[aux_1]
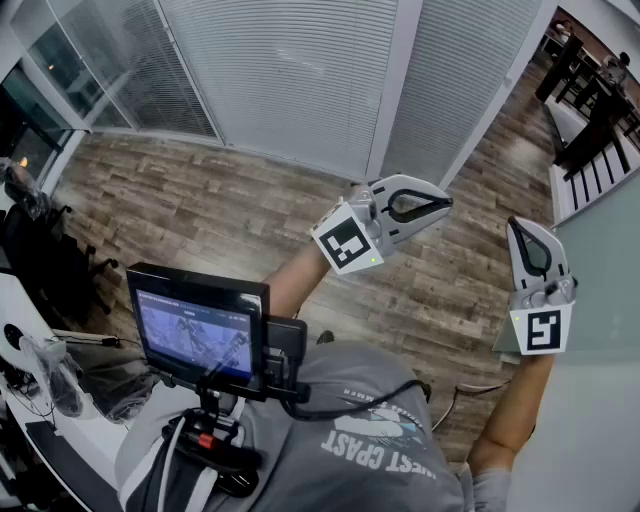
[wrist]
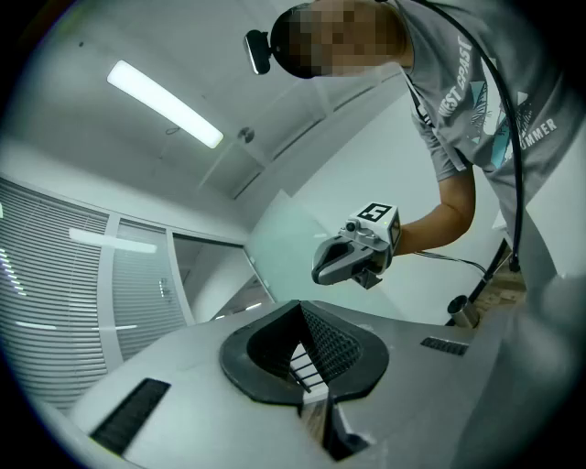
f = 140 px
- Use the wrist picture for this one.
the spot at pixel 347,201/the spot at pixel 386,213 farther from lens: the spot at pixel 347,201
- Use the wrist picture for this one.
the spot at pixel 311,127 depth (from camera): 2.2 metres
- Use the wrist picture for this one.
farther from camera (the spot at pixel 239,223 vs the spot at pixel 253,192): the spot at pixel 253,192
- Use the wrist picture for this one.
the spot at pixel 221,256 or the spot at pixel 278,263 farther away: the spot at pixel 221,256
